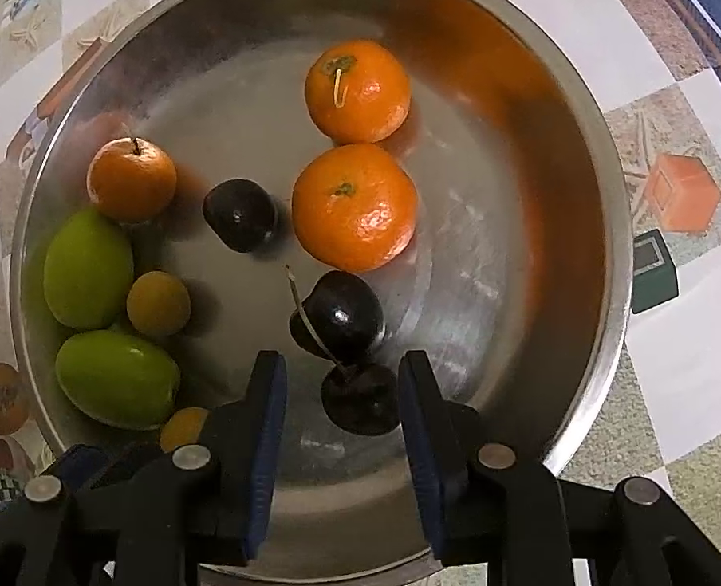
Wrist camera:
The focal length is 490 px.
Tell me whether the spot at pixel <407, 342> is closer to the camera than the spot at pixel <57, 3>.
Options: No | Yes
Yes
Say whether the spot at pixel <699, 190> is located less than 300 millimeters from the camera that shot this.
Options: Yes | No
Yes
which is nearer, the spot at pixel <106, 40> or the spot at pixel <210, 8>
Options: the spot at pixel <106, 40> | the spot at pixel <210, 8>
the spot at pixel <210, 8>
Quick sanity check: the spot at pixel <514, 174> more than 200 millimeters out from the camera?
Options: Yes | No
No
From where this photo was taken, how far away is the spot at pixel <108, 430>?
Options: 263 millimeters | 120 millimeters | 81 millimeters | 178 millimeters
178 millimeters
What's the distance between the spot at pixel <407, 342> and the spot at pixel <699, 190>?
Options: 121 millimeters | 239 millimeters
121 millimeters
